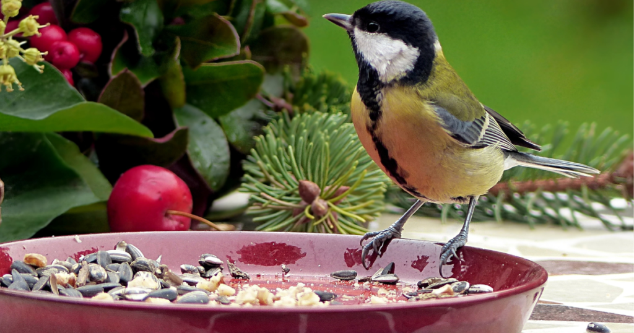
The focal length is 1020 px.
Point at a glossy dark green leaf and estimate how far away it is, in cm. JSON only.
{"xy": [138, 151], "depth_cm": 48.4}
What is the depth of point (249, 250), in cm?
39.5
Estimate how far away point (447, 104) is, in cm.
40.6
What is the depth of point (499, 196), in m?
0.591
